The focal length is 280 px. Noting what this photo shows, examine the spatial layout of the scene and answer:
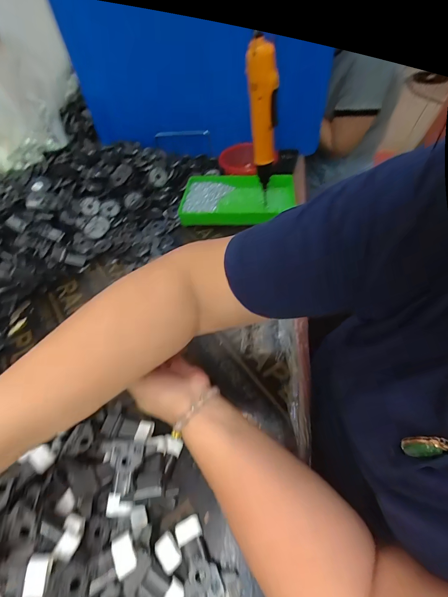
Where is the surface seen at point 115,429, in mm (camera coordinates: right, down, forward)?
(-136, 164, 352)

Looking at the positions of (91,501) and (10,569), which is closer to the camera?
(10,569)

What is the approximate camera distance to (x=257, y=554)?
0.24m

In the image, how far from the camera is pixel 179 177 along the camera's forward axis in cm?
67.1

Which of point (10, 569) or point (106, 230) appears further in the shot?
point (106, 230)

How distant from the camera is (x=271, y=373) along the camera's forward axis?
405mm

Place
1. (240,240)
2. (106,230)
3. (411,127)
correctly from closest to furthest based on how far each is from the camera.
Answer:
(240,240)
(106,230)
(411,127)

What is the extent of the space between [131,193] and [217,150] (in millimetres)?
410

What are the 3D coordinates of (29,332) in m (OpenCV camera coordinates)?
(-0.328, 0.058, 0.474)

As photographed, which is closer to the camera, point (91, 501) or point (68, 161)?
point (91, 501)

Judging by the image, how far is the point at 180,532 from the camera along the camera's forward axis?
288 mm

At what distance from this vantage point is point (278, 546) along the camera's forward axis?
240 millimetres

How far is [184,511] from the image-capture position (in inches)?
12.32

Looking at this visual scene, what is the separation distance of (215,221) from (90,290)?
284 mm

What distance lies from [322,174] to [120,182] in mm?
718

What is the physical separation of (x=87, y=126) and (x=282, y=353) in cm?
83.2

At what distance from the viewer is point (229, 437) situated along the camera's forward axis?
29.2 centimetres

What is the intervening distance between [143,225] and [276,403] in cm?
45.4

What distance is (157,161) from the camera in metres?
0.64

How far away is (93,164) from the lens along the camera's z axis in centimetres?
63.3

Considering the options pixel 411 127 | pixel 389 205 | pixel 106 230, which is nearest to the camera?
pixel 389 205

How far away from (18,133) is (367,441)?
3.624ft

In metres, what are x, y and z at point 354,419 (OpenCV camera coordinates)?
(0.125, 0.116, 0.270)
